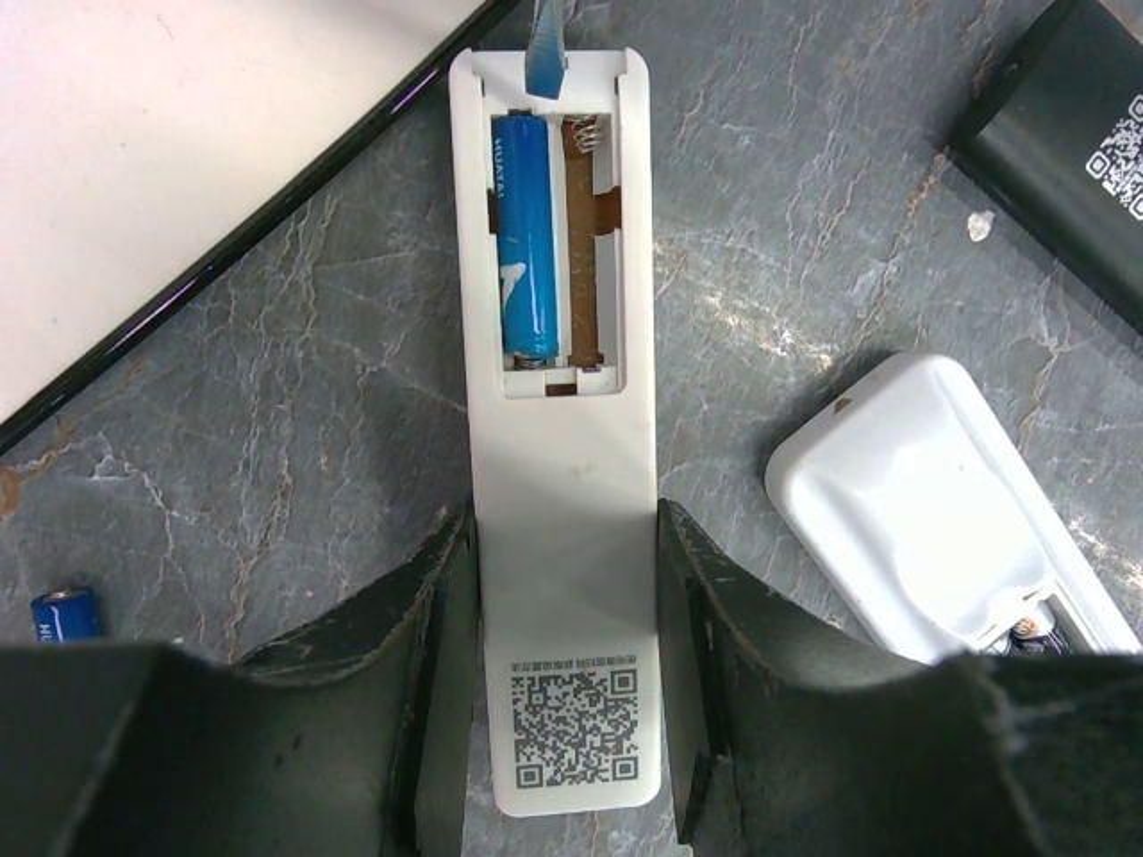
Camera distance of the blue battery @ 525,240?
Roughly 124 mm.
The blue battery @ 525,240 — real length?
44 mm, roughly.
